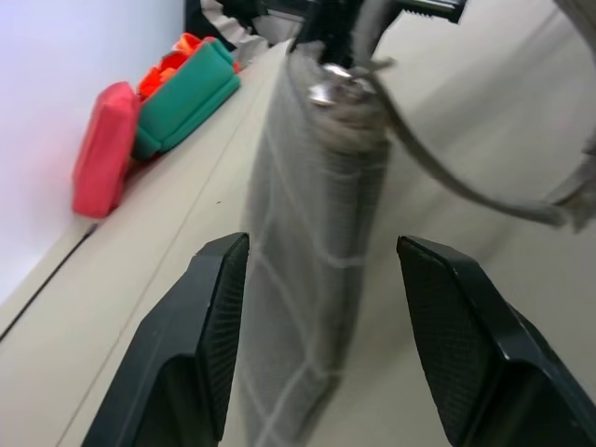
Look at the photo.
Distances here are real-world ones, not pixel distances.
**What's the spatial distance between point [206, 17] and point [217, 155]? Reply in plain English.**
The straight-line distance between point [206, 17] and point [217, 155] is 60.7 centimetres.

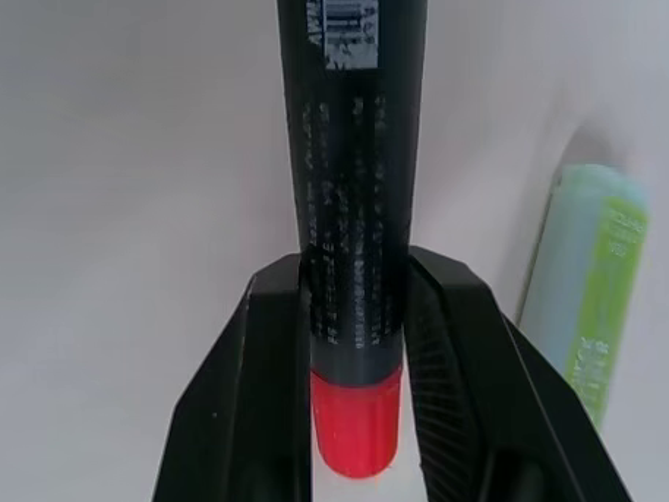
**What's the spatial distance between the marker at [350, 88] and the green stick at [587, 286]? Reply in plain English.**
The straight-line distance between the marker at [350, 88] and the green stick at [587, 286] is 9.7 centimetres.

